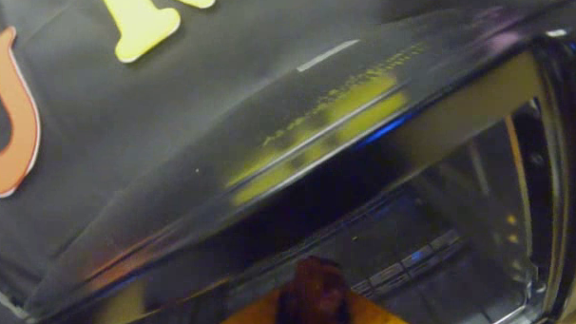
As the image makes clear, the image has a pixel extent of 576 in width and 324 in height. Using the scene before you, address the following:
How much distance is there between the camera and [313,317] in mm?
101

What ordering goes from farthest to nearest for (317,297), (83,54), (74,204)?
1. (74,204)
2. (83,54)
3. (317,297)

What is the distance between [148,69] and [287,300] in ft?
1.386

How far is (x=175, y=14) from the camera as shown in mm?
390

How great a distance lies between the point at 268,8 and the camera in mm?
395

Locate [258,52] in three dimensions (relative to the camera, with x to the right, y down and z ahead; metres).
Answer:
(-0.045, -0.181, 0.414)

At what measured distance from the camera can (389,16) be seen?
0.399 meters

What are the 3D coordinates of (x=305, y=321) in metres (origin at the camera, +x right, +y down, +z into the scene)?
(0.006, 0.070, 0.102)

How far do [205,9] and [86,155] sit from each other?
32.6 cm

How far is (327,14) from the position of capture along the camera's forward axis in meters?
0.399

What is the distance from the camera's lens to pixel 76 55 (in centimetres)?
37.3

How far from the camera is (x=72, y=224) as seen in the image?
45.5cm

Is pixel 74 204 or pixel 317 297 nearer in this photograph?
pixel 317 297

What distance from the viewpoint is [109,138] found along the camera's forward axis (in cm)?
42.4

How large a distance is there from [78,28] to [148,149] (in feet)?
0.902

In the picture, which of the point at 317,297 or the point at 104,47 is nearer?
the point at 317,297

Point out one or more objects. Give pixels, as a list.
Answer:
- oven (363, 91)

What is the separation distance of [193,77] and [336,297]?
40.1cm
